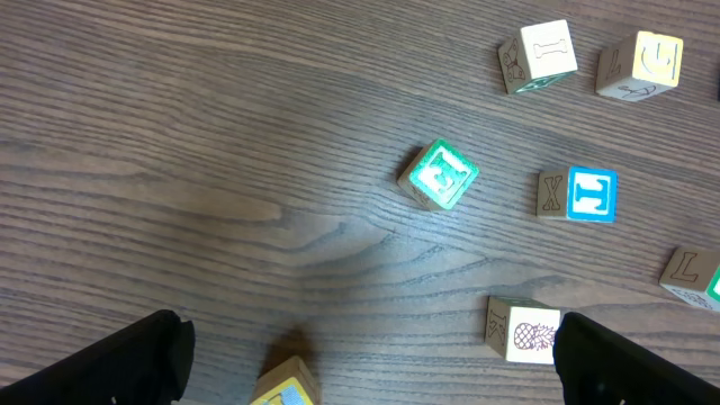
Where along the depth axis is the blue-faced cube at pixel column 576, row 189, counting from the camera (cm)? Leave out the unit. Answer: 20.9
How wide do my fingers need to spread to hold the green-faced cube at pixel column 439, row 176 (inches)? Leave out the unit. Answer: 1.3
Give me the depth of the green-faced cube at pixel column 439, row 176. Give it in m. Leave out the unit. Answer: 0.202
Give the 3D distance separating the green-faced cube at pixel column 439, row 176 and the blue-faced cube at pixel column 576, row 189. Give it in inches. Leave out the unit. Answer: 3.2
